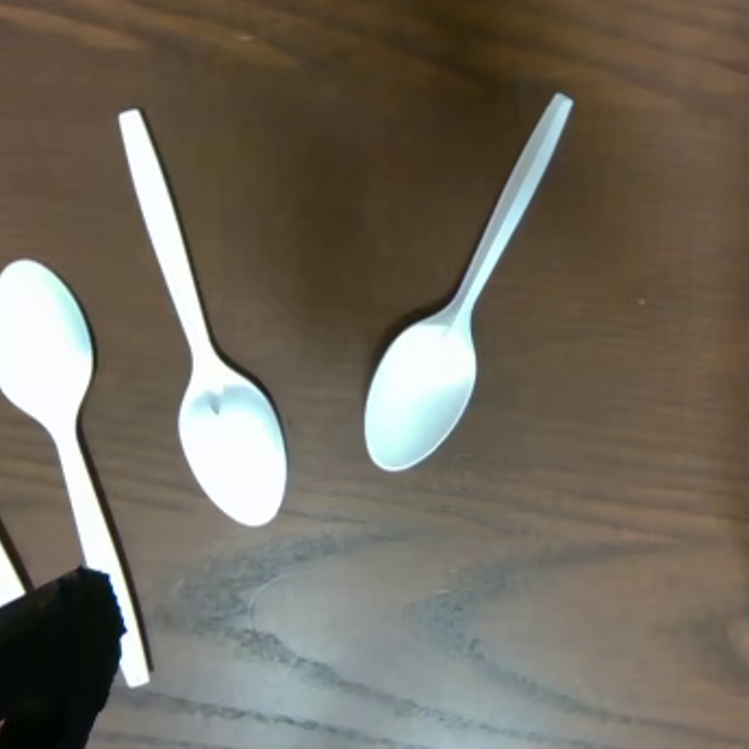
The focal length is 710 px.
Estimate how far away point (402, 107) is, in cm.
28.8
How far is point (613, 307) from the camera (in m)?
0.29
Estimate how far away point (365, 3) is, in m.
0.29
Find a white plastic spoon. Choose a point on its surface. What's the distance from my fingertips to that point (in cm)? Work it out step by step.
Where the fingertips would meet: pixel (435, 609), depth ≈ 9.5 cm
White plastic spoon: pixel (231, 433), depth ≈ 27.6 cm
Ahead = object depth - fingertip depth = 27.6 - 9.5 = 18.1 cm
Right of the fingertips ≈ -8.2 cm
Down from the fingertips ≈ -0.5 cm
Distance = √(ahead² + right² + down²) = √(18.1² + (-8.2)² + (-0.5)²) = 19.9 cm
